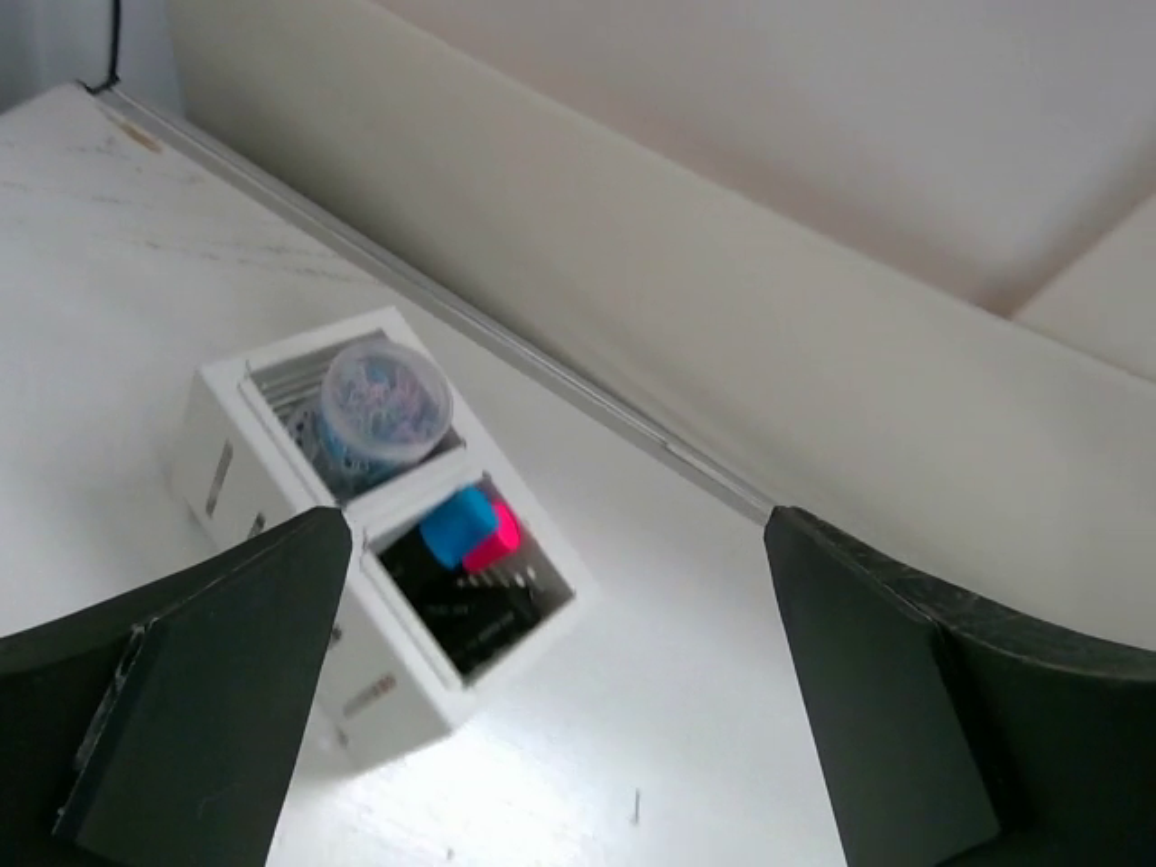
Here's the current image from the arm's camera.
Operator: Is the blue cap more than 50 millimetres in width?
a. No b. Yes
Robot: a
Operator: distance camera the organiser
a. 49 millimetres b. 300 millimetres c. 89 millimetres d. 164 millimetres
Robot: b
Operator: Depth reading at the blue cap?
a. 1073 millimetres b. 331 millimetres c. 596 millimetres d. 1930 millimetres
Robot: b
